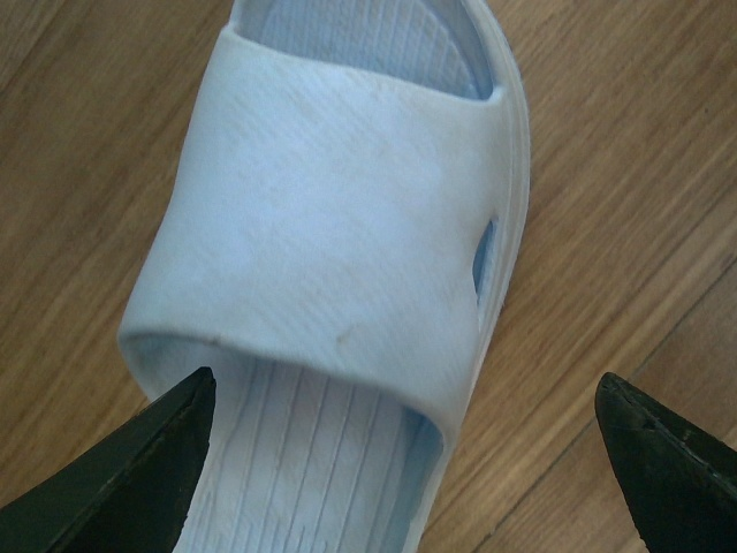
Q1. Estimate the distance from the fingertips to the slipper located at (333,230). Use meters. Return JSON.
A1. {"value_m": 0.037}

